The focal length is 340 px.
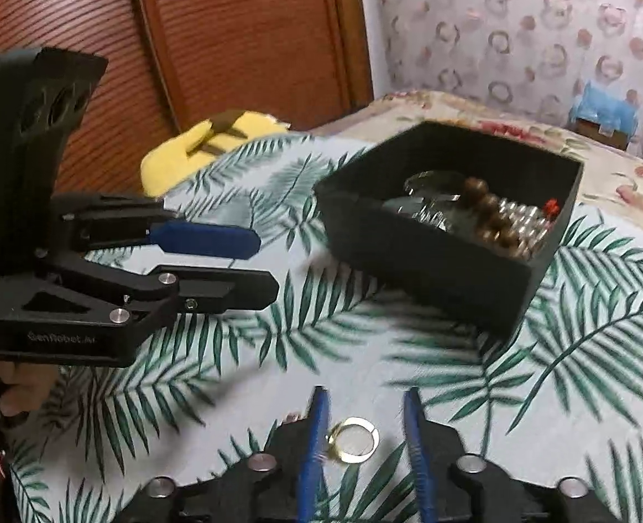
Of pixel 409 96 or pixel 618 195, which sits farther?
pixel 409 96

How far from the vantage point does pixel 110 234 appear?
151 millimetres

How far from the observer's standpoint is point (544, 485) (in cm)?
9.5

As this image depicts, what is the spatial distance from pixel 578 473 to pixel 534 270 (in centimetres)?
9.3

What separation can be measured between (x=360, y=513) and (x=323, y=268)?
0.150 metres

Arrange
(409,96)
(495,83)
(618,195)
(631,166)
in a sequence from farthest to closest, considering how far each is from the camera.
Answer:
(495,83) → (409,96) → (631,166) → (618,195)

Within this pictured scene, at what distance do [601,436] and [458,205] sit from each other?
168mm

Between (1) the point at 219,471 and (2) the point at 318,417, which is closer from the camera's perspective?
(2) the point at 318,417

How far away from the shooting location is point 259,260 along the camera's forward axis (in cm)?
24.8

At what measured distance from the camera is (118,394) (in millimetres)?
184

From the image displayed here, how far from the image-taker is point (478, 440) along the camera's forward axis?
0.120m

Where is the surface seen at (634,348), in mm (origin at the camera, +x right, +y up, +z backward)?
(172, -41, -124)

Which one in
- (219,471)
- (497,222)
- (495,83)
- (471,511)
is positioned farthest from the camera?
(495,83)

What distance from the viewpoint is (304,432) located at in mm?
92

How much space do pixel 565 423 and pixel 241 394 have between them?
16.2 cm

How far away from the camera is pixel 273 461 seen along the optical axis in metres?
0.075

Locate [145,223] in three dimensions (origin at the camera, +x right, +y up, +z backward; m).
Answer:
(-0.091, 0.022, -0.160)

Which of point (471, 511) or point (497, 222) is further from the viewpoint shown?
point (497, 222)

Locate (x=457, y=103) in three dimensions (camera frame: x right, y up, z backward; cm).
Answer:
(52.1, 66.5, -120.5)

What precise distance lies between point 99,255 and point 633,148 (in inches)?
84.67

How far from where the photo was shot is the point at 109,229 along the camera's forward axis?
5.93 inches

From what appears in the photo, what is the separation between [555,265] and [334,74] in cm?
128.1

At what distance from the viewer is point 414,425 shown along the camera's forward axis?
0.313 ft
